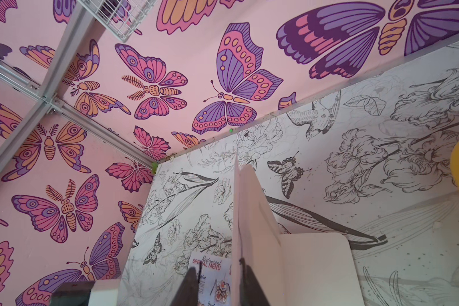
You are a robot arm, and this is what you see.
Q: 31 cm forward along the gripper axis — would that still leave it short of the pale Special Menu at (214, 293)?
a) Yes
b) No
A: b
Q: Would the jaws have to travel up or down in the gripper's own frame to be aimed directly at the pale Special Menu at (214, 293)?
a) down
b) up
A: a
